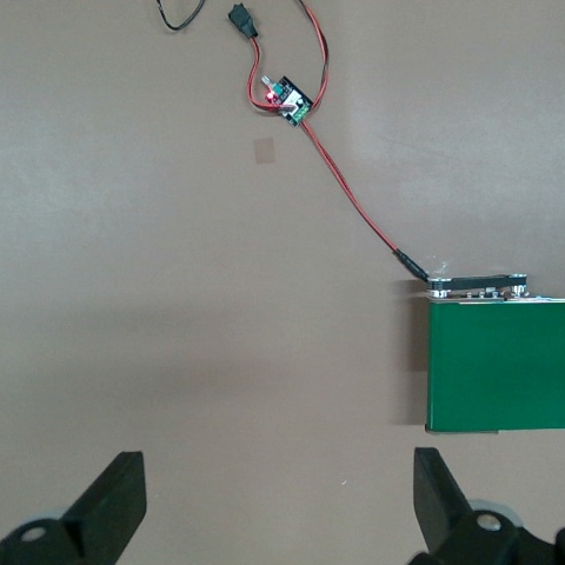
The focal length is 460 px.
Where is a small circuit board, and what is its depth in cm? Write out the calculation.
Location: (281, 93)
Edges: (263, 76), (304, 117)
Apparent span = sqrt((304 - 263)^2 + (117 - 76)^2) = 58 px
True span ≈ 6.8 cm
Distance from the camera = focal length * true span / apparent span = 460 * 6.8 / 58 = 53.9 cm
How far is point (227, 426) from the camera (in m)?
0.59
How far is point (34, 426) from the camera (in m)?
0.59
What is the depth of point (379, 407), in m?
0.59
